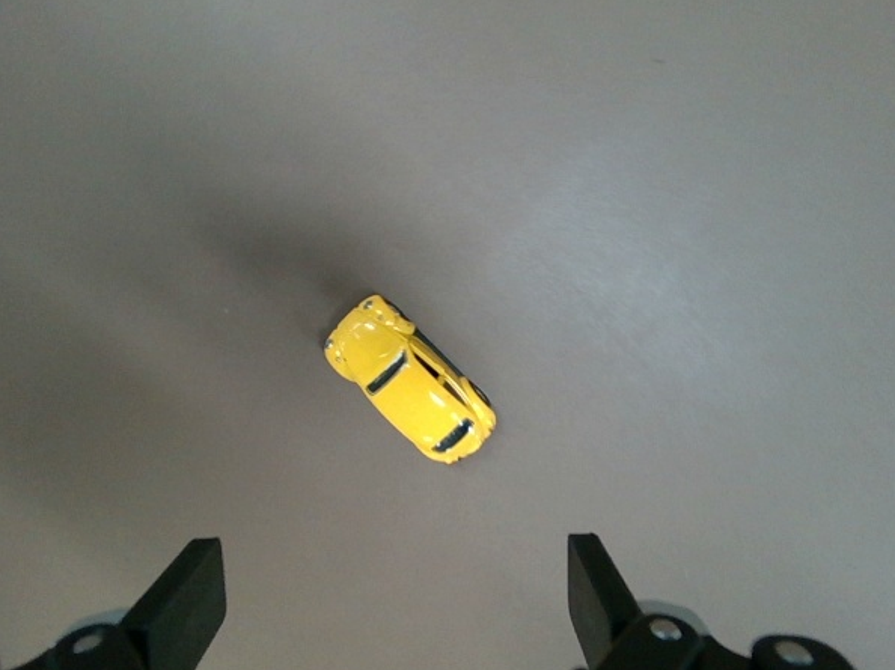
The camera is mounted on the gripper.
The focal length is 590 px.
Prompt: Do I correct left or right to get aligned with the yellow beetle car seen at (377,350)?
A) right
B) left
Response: B)

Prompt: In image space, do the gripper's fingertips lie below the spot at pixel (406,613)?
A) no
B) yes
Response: A)

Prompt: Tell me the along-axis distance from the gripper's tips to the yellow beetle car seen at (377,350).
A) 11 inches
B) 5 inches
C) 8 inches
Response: B)

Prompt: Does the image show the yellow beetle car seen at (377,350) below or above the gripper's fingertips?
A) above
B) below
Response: A)

